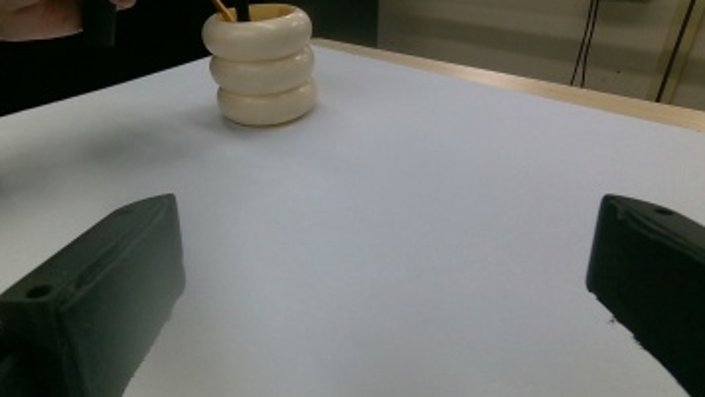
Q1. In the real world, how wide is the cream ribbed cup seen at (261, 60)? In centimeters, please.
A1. It measures about 9.5 cm.

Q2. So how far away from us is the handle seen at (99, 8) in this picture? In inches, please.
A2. Its depth is about 13.4 in.

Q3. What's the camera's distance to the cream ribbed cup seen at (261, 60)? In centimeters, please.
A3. That's 38.1 cm.

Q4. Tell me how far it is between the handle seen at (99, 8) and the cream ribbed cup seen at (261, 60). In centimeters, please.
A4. Roughly 13.2 cm.

